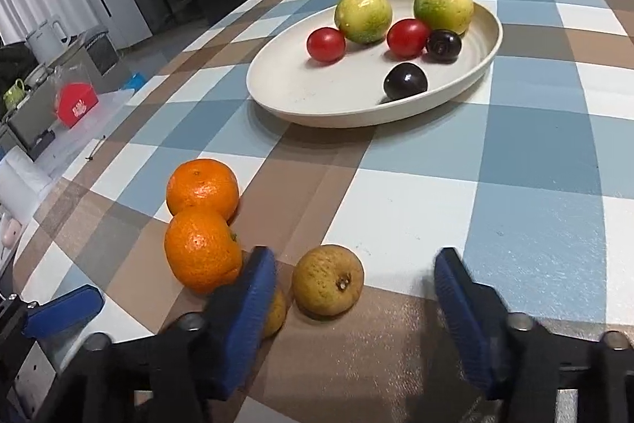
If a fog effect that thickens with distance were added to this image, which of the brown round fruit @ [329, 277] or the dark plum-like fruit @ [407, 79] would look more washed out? the dark plum-like fruit
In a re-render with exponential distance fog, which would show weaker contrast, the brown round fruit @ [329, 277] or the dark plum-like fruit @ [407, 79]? the dark plum-like fruit
